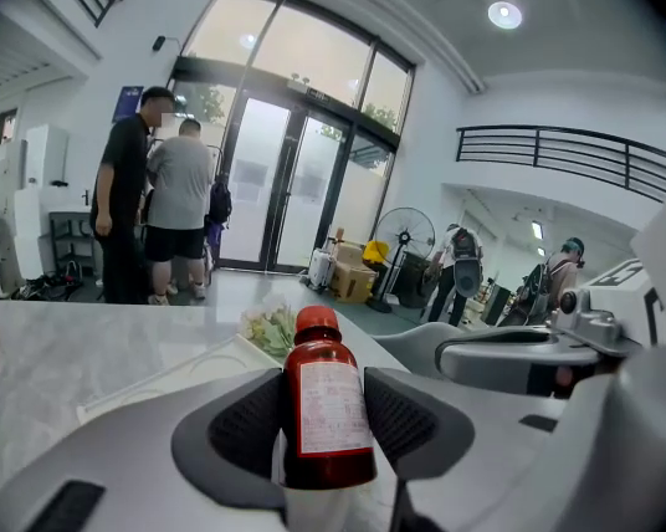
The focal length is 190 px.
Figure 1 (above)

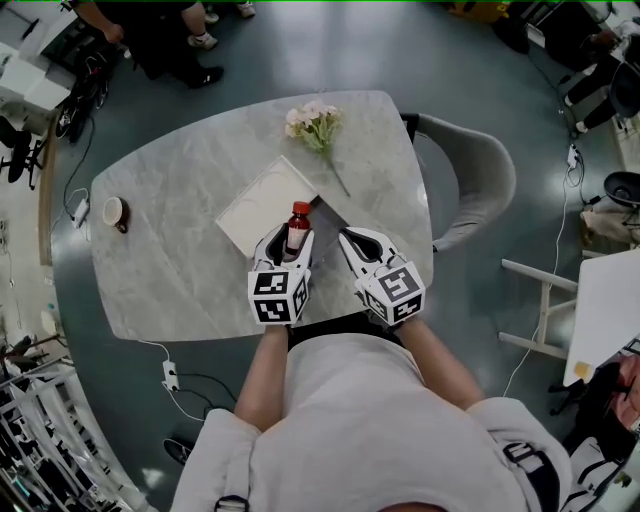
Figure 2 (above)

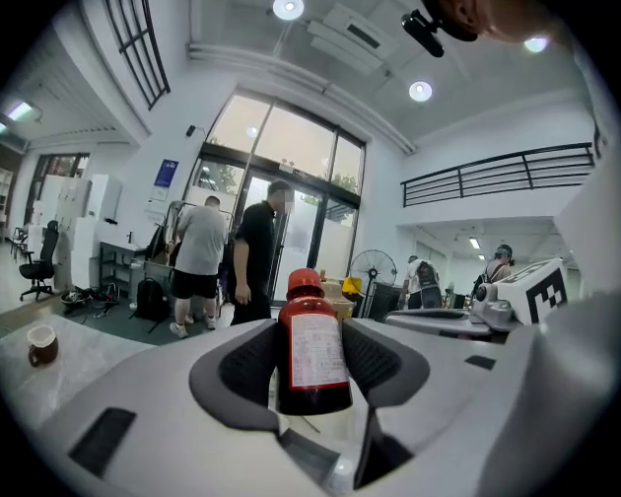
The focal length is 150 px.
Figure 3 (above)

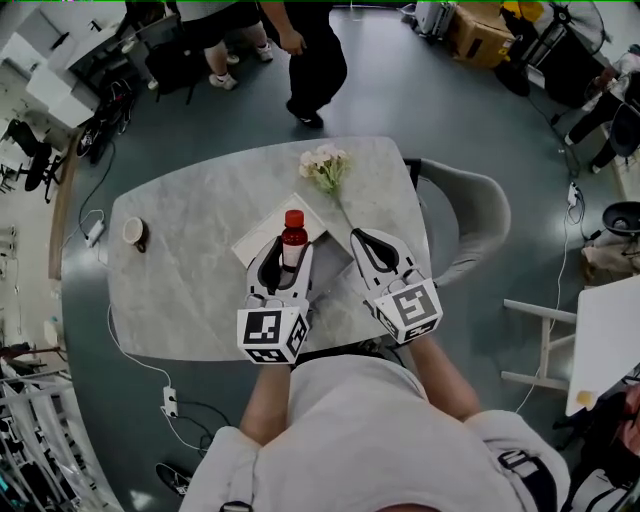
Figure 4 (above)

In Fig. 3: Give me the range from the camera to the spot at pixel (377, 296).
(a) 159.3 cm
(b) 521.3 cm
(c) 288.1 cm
(c) 288.1 cm

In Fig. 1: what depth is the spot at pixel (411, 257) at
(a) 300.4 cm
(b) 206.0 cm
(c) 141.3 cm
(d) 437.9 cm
(a) 300.4 cm

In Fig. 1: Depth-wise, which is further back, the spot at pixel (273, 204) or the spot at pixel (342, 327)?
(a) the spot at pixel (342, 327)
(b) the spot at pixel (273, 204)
(b) the spot at pixel (273, 204)

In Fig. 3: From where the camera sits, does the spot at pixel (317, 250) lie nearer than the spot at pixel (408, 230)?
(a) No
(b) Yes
(b) Yes

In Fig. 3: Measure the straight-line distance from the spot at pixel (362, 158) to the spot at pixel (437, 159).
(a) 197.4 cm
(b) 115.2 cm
(a) 197.4 cm

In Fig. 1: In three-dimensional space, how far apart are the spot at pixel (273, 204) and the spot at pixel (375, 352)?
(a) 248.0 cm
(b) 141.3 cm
(a) 248.0 cm

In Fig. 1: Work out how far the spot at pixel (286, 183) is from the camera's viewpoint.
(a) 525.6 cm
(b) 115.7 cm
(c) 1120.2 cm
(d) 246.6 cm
(d) 246.6 cm

